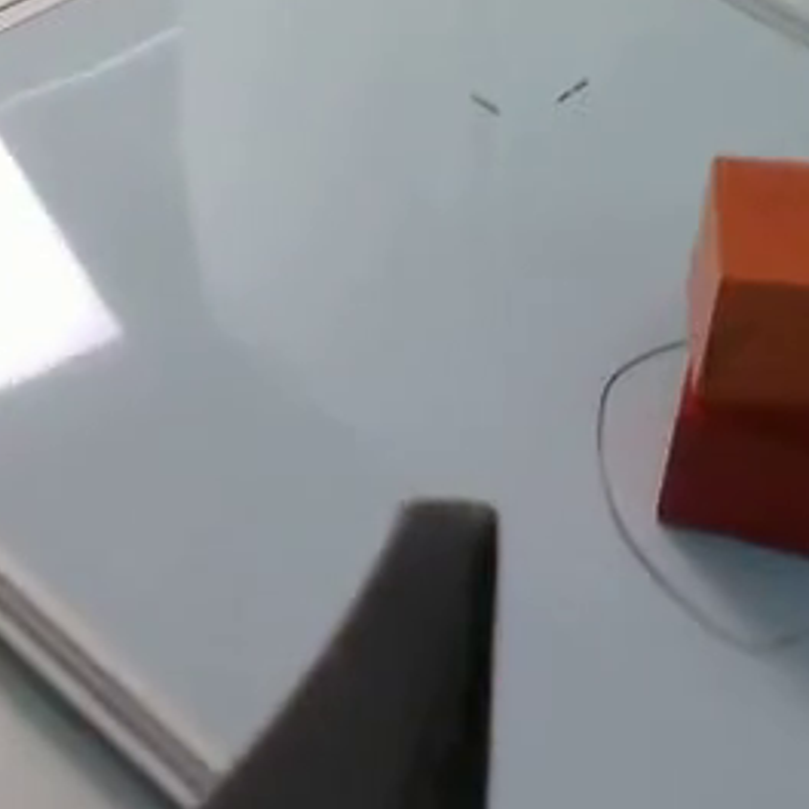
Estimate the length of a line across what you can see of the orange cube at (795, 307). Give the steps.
True size ~ 6.6 cm
Edge pixels: (789, 408), (806, 163)
Apparent size = sqrt((806 - 789)**2 + (408 - 163)**2) = 246 px
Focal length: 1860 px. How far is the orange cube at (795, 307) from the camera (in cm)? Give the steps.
Depth = focal length * true size / apparent size = 1860 * 6.6 / 246 = 49.9 cm
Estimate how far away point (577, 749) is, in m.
0.48
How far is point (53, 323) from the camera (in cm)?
57.5
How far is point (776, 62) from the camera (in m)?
0.72
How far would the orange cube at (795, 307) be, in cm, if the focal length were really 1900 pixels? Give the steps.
Depth = focal length * true size / apparent size = 1900 * 6.6 / 246 = 51.0 cm
